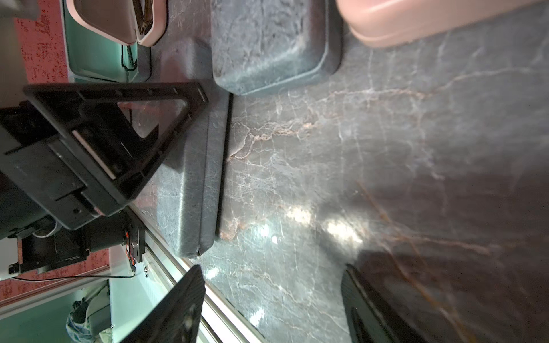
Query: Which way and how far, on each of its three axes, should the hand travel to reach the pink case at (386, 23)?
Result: right 38 mm, then up 100 mm, then forward 16 mm
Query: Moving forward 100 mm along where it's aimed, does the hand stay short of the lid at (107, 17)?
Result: yes
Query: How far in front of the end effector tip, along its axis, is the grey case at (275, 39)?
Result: 36 mm
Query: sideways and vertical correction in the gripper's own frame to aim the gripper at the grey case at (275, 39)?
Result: right 1 mm, then up 97 mm
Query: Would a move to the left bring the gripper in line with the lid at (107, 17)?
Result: yes
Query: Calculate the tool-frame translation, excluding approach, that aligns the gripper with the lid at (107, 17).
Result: left 204 mm, then up 138 mm
